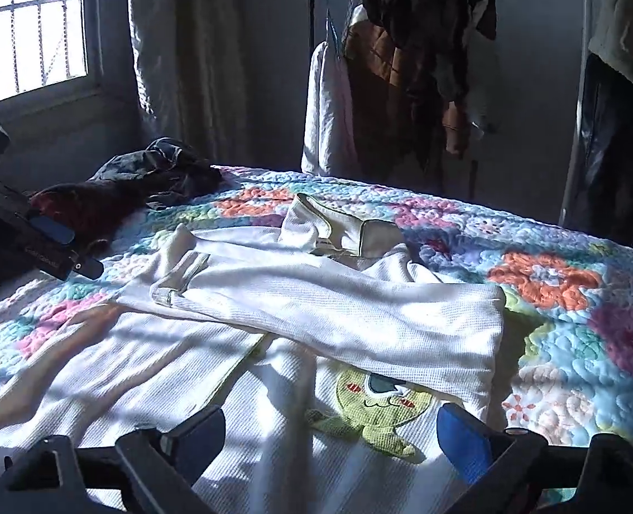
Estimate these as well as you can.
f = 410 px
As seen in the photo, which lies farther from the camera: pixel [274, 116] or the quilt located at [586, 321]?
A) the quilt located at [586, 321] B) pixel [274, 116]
B)
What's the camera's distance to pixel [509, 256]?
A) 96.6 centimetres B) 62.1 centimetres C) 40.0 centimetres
B)
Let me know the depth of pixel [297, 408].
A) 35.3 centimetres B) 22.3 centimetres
A)
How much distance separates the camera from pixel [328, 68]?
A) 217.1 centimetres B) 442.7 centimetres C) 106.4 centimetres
C)
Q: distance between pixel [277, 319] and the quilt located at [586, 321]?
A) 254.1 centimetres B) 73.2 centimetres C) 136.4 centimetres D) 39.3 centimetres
D)
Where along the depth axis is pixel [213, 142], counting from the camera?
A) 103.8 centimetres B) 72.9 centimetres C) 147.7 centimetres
C)
